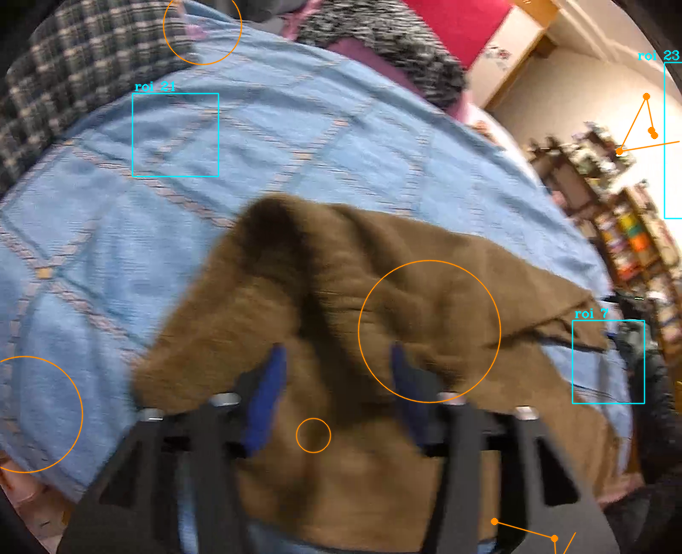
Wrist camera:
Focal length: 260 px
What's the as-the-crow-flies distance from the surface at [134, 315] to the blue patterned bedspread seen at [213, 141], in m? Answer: 0.202
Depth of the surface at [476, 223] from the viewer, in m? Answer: 0.383
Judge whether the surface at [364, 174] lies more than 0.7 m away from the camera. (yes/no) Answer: no
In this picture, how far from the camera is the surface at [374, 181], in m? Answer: 0.310
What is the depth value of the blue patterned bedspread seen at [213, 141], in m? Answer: 0.233
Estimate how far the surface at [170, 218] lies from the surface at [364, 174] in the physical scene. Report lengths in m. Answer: 0.228
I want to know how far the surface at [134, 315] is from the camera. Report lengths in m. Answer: 0.131
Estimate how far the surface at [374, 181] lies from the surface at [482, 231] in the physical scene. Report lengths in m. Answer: 0.207
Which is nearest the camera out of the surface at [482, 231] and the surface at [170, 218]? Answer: surface at [170, 218]
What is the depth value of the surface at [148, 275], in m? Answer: 0.153
